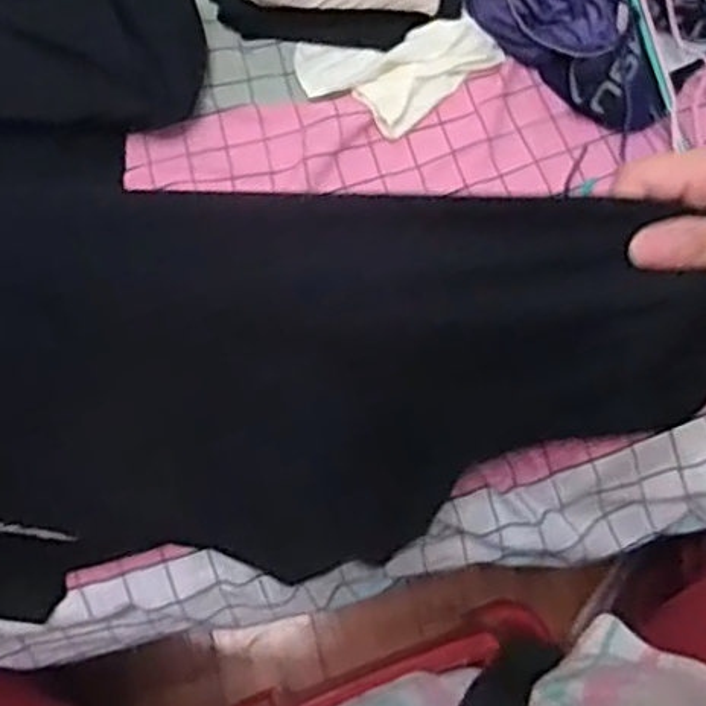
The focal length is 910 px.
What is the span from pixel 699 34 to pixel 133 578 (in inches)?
23.47

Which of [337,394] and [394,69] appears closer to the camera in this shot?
[337,394]

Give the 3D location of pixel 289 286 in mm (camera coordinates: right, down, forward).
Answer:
(-42, -45, 601)

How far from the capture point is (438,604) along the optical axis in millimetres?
1129

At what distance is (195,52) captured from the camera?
690 millimetres

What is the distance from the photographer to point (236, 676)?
1.108 metres

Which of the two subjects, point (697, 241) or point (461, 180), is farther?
point (461, 180)

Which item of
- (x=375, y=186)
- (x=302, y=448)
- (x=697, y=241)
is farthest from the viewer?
(x=375, y=186)

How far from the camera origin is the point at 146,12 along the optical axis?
26.47 inches

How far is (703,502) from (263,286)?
364mm

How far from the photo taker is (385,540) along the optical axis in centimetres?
60.5

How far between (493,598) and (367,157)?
24.43 inches

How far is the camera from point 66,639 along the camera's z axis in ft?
2.182

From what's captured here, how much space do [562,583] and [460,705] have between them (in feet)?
2.237

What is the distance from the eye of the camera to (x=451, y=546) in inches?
26.93

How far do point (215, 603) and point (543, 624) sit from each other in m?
0.571

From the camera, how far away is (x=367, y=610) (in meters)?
1.135

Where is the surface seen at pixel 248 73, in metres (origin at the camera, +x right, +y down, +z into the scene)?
(-0.087, -0.232, 0.731)

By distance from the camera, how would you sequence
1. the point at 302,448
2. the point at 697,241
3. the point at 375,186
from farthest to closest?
1. the point at 375,186
2. the point at 302,448
3. the point at 697,241

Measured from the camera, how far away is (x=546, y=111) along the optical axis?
73.2 centimetres

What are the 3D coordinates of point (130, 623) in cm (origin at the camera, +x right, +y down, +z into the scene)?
(-16.0, 18.9, 66.8)

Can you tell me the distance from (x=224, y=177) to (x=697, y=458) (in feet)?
1.333
